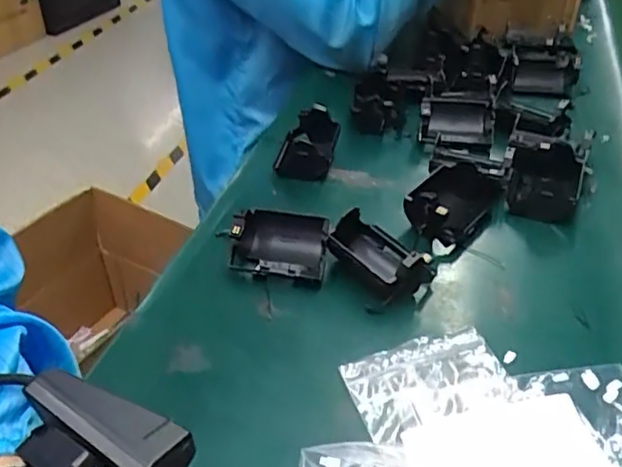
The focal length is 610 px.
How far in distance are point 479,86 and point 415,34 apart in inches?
8.32

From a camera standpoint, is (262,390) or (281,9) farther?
(281,9)

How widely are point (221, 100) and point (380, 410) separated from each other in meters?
0.641

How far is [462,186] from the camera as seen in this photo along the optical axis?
0.519 meters

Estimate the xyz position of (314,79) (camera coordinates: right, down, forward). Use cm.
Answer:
(0.5, -19.9, 78.7)

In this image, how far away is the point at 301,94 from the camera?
2.728ft

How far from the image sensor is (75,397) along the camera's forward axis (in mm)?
254

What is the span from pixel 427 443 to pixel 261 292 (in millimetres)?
163

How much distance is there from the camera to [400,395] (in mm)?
373

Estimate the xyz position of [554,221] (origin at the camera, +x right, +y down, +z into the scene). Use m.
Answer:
(0.200, -0.010, 0.502)

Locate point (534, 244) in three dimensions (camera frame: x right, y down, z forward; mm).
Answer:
(182, 9, 497)

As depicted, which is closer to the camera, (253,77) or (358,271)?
(358,271)

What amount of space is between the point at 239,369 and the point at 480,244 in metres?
0.223

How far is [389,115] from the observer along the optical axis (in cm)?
63.2

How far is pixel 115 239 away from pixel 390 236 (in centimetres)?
94.9

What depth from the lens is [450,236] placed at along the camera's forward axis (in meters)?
0.491

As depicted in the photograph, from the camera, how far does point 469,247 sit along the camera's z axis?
488 mm

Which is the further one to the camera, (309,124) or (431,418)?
(309,124)

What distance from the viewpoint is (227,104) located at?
90.6 cm

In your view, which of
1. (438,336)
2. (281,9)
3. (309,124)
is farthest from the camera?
(281,9)

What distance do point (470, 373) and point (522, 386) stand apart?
3.2 centimetres

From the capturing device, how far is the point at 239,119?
905 millimetres

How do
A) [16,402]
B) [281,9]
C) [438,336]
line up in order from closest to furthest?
[16,402], [438,336], [281,9]
